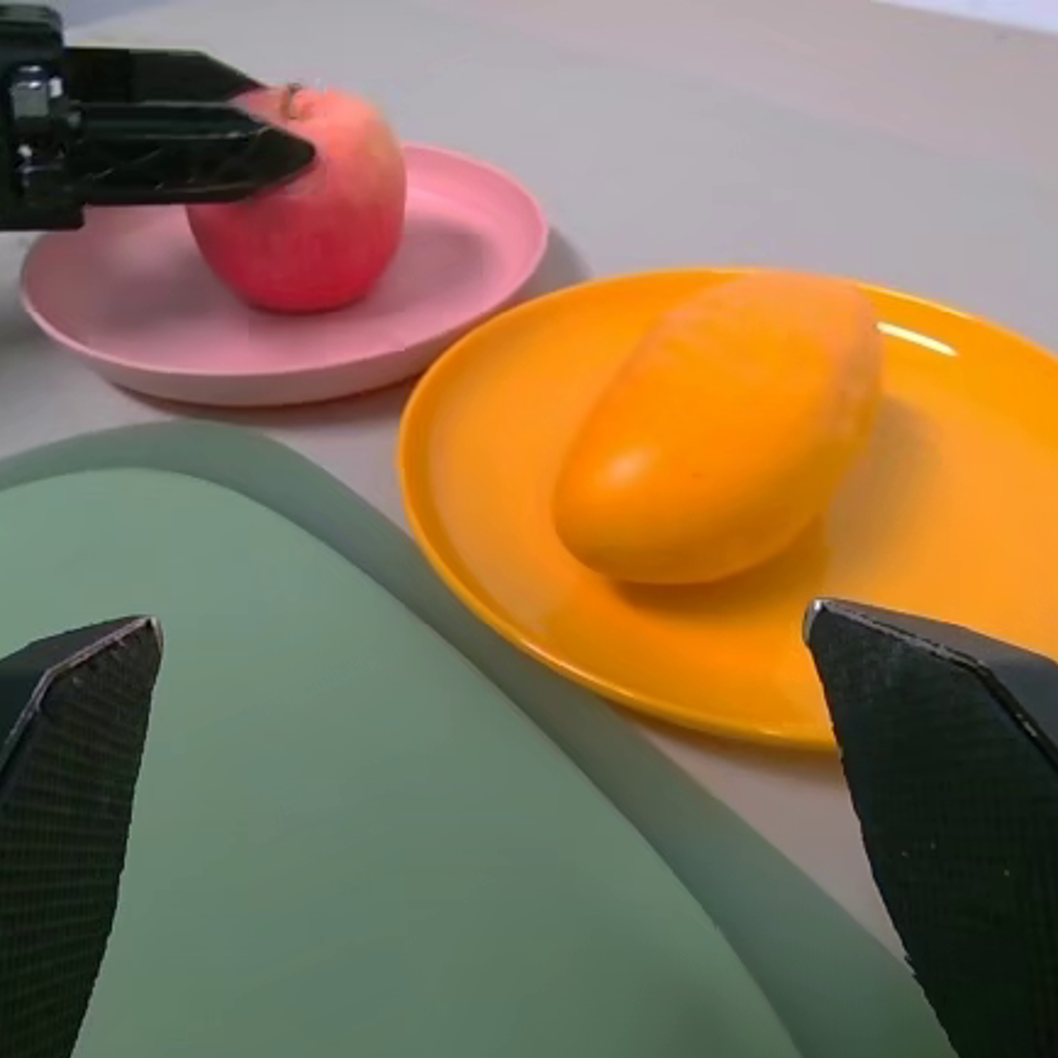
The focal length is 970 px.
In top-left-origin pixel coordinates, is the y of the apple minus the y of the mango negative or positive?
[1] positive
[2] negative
2
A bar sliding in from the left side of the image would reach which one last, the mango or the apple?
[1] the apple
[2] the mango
2
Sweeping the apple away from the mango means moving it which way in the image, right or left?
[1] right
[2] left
2
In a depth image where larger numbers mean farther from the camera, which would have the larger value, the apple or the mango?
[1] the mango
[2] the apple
2
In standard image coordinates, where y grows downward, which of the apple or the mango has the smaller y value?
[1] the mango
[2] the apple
2
